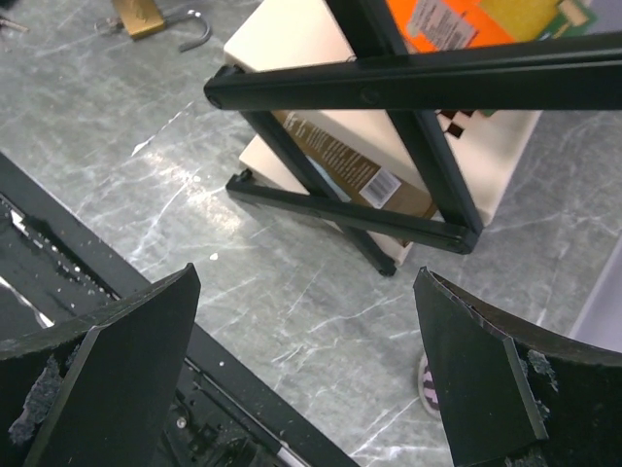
- How much distance separates the camera from the black folding rack at 369,83? [millimeters] Leave out the unit.
= 190
- Point 465,424 is it farther from camera than point 152,141?
= No.
- how about point 181,162, is it farther than 350 mm from the camera
= Yes.
- Distance from point 152,141 to the black folding rack at 369,83? [millimeters] Leave out the unit.
= 403
- how far away is point 320,87 from the camera in this shot
[millimeters] Leave out the unit.
= 212
- What is the depth value of point 422,329? [millimeters] Leave out the unit.
= 138
- Taking 190 mm as the threshold, is point 138,226 beyond it from the camera?
= Yes.
